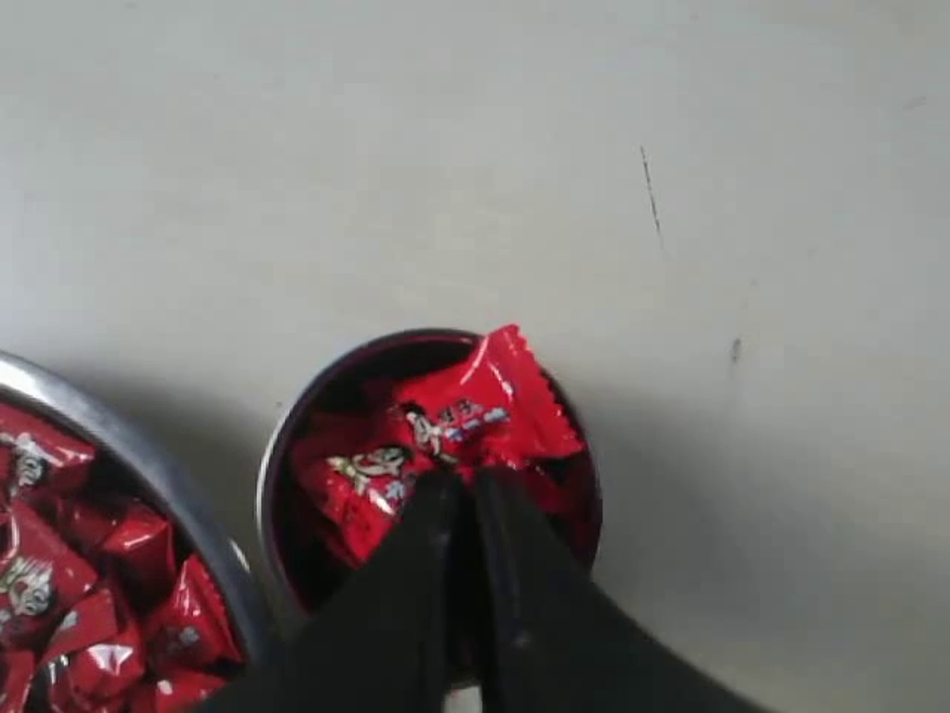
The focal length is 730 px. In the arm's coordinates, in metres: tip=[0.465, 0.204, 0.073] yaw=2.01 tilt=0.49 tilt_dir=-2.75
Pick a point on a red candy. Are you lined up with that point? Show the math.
Red candy: at (189, 630)
Where the gripper would land: (456, 476)
Error right in the image ≈ -0.068 m
Error up in the image ≈ -0.037 m
Image right, in the arm's axes = (cos(yaw), sin(yaw)) = (cos(2.01), sin(2.01)) = (-0.425, 0.905)
Image up, in the arm's axes = (-sin(yaw), cos(yaw)) = (-0.905, -0.425)
Move = error right × image right + error up × image up = -0.068 × (-0.425, 0.905) + (-0.037) × (-0.905, -0.425) = (0.062, -0.046) m
Target = tip + move = (0.465, 0.204) + (0.062, -0.046) = (0.527, 0.158) m
Length of the move = √(0.062² + (-0.046)²) = 0.077 m
Lined up (within 0.02 m)? 0.077 ≥ 0.02, so no
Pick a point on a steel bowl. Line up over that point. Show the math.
Steel bowl: at (34, 389)
Where the gripper would land: (456, 476)
Error right in the image ≈ -0.103 m
Error up in the image ≈ 0.023 m
Image right, in the arm's axes = (cos(yaw), sin(yaw)) = (cos(2.01), sin(2.01)) = (-0.425, 0.905)
Image up, in the arm's axes = (-sin(yaw), cos(yaw)) = (-0.905, -0.425)
Move = error right × image right + error up × image up = -0.103 × (-0.425, 0.905) + 0.023 × (-0.905, -0.425) = (0.023, -0.103) m
Target = tip + move = (0.465, 0.204) + (0.023, -0.103) = (0.488, 0.101) m
Length of the move = √(0.023² + (-0.103)²) = 0.106 m
Lined up already (within 0.02 m)? 0.106 ≥ 0.02, so no
